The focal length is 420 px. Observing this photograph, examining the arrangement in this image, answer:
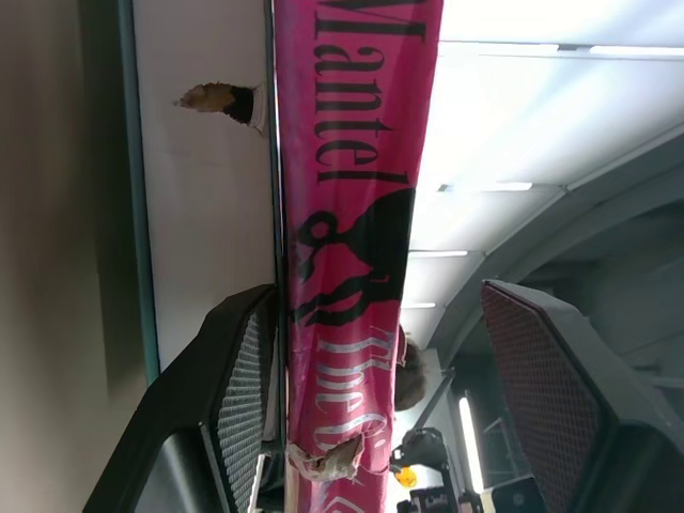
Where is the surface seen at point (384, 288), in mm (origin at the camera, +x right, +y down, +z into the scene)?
(9, 6, 86)

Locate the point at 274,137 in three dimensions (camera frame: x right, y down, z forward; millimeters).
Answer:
(-15, -26, 91)

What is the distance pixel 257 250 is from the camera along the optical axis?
0.10 meters

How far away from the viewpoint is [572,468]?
0.214 ft

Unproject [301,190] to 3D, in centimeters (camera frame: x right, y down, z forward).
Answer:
(-0.7, -1.3, 7.9)

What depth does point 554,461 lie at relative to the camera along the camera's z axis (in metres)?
0.07

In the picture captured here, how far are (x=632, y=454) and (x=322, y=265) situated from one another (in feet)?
0.19

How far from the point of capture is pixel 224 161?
0.09m

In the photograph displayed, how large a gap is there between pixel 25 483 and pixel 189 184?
2.55 inches

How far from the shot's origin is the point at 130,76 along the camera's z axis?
0.09 metres

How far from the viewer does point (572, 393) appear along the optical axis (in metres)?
0.07

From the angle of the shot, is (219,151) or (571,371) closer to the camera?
(571,371)

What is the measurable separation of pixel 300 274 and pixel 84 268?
0.05 metres

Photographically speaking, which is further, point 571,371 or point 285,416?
point 285,416

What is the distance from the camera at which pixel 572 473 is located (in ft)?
0.21

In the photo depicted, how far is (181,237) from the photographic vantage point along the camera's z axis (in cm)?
9.7

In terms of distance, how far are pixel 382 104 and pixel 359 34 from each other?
12 mm

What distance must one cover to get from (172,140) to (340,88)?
0.04 m

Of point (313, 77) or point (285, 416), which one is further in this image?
point (285, 416)

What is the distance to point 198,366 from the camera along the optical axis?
6.8 centimetres

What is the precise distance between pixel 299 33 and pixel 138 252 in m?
0.06
